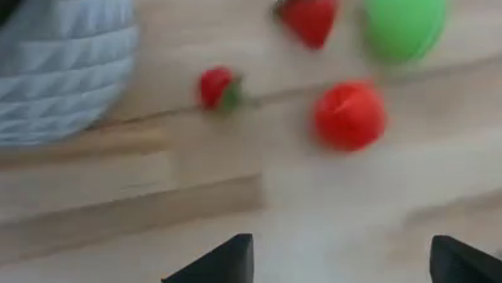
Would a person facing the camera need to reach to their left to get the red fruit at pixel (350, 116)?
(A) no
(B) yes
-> B
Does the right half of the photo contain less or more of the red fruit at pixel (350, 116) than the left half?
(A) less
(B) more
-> B
